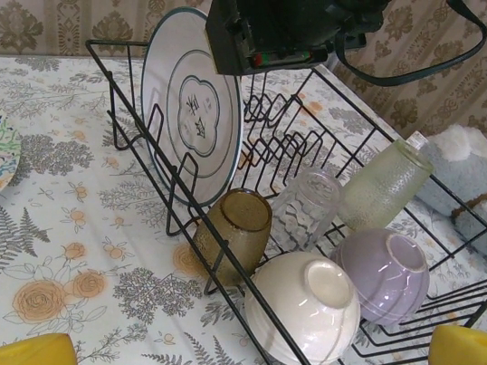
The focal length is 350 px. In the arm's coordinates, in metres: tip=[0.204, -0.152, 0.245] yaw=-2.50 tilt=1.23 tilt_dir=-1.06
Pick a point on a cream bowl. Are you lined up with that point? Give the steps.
Cream bowl: at (308, 308)
Where the gripper would land if lowered straight down: below the picture
Offset right in the picture: about 0.107 m
Offset up in the picture: about 0.107 m
Picture right, in the arm's axes = (cos(yaw), sin(yaw)) = (cos(-2.50), sin(-2.50)) = (-0.801, -0.598)
Picture up, in the arm's axes = (-sin(yaw), cos(yaw)) = (0.598, -0.801)
Move = offset right * picture right + offset up * picture up = 0.107 * (-0.801, -0.598) + 0.107 * (0.598, -0.801) = (-0.022, -0.150) m
Goal = tip + move = (0.204, -0.152) + (-0.022, -0.150) = (0.182, -0.302) m
Distance to move = sqrt((-0.022)^2 + (-0.150)^2) = 0.152 m
Lined up (within 0.02 m)? 0.152 >= 0.02, so no
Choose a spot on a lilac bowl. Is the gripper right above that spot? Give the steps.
Lilac bowl: at (385, 272)
Where the gripper would land if lowered straight down: below the picture
Offset right in the picture: about 0.205 m
Offset up in the picture: about 0.166 m
Picture right, in the arm's axes = (cos(yaw), sin(yaw)) = (cos(-2.50), sin(-2.50)) = (-0.801, -0.598)
Picture up, in the arm's axes = (-sin(yaw), cos(yaw)) = (0.598, -0.801)
Move = offset right * picture right + offset up * picture up = 0.205 * (-0.801, -0.598) + 0.166 * (0.598, -0.801) = (-0.065, -0.256) m
Goal = tip + move = (0.204, -0.152) + (-0.065, -0.256) = (0.139, -0.408) m
Distance to move = sqrt((-0.065)^2 + (-0.256)^2) = 0.264 m
Lined up (within 0.02 m)? 0.264 >= 0.02, so no
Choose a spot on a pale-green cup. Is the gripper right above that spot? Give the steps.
Pale-green cup: at (385, 186)
Where the gripper would land if lowered straight down: below the picture
Offset right in the picture: about 0.226 m
Offset up in the picture: about 0.279 m
Picture right, in the arm's axes = (cos(yaw), sin(yaw)) = (cos(-2.50), sin(-2.50)) = (-0.801, -0.598)
Picture up, in the arm's axes = (-sin(yaw), cos(yaw)) = (0.598, -0.801)
Move = offset right * picture right + offset up * picture up = 0.226 * (-0.801, -0.598) + 0.279 * (0.598, -0.801) = (-0.014, -0.359) m
Goal = tip + move = (0.204, -0.152) + (-0.014, -0.359) = (0.190, -0.511) m
Distance to move = sqrt((-0.014)^2 + (-0.359)^2) = 0.359 m
Lined up (within 0.02 m)? 0.359 >= 0.02, so no
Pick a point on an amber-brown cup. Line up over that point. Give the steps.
Amber-brown cup: at (233, 231)
Where the gripper would land if lowered straight down: below the picture
Offset right in the picture: about 0.034 m
Offset up in the picture: about 0.154 m
Picture right, in the arm's axes = (cos(yaw), sin(yaw)) = (cos(-2.50), sin(-2.50)) = (-0.801, -0.598)
Picture up, in the arm's axes = (-sin(yaw), cos(yaw)) = (0.598, -0.801)
Move = offset right * picture right + offset up * picture up = 0.034 * (-0.801, -0.598) + 0.154 * (0.598, -0.801) = (0.065, -0.144) m
Goal = tip + move = (0.204, -0.152) + (0.065, -0.144) = (0.269, -0.296) m
Distance to move = sqrt(0.065^2 + (-0.144)^2) = 0.158 m
Lined up before moving (within 0.02 m)? 0.158 >= 0.02, so no
